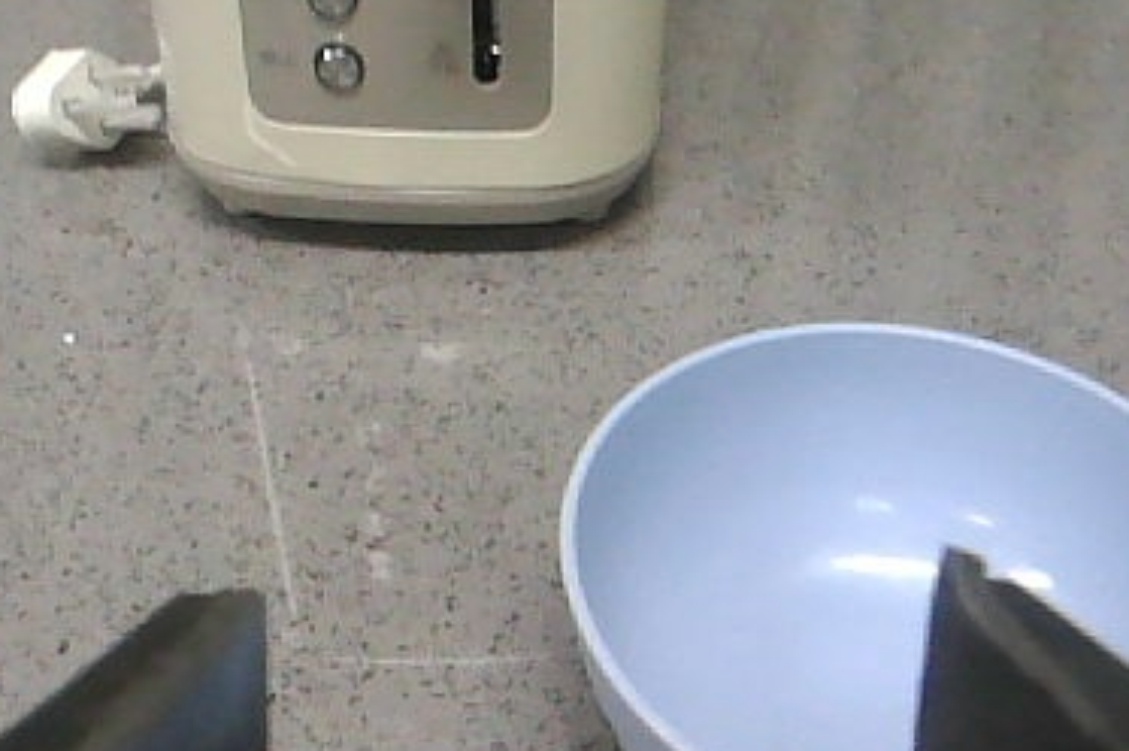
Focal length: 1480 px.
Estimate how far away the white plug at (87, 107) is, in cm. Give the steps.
Real span ≈ 3.2 cm
Opposite edges: (87, 49), (87, 149)
Apparent span = 149 - 49 = 100 px
Distance = focal length × real span / apparent span = 1480 × 3.2 / 100 = 47.4 cm
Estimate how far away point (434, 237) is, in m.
0.455
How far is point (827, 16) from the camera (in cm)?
58.8
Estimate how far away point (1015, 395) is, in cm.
32.6
